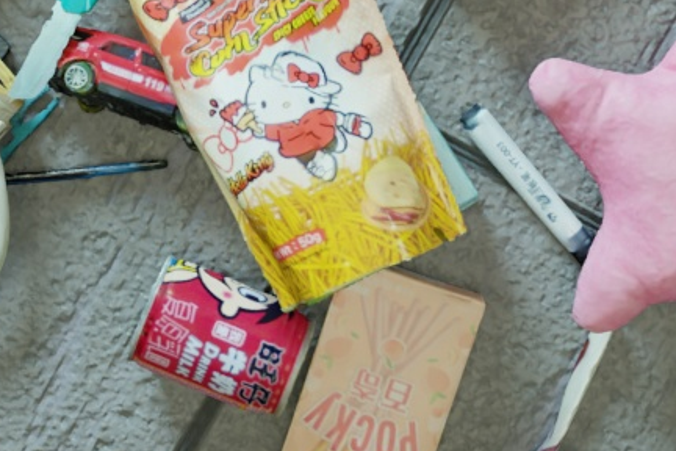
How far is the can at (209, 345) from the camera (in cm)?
82.4
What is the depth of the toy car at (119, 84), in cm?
83.0
